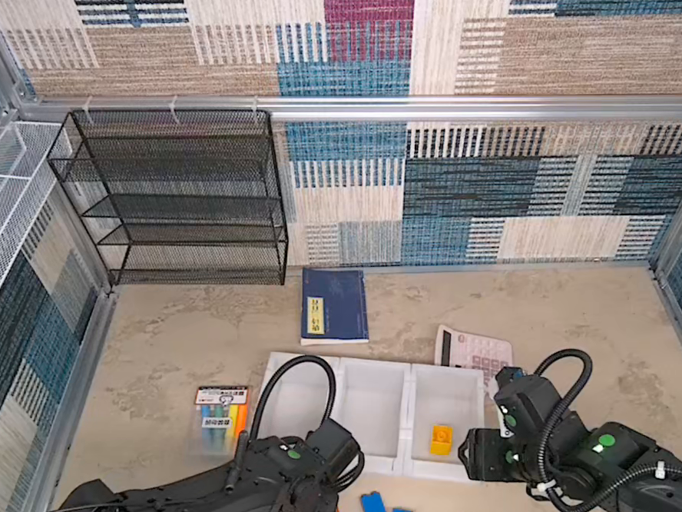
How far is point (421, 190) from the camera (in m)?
1.13
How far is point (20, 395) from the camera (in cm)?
96.6
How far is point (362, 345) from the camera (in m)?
1.11
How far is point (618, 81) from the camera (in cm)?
95.5
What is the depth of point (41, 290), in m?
1.04
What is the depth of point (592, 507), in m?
0.56
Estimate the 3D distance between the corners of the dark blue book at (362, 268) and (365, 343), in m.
0.18
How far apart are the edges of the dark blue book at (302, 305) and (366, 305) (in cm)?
12.7
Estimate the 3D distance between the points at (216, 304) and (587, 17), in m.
0.82
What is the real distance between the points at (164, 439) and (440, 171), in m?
0.69
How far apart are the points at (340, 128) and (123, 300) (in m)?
0.57
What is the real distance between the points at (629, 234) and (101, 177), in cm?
103.7
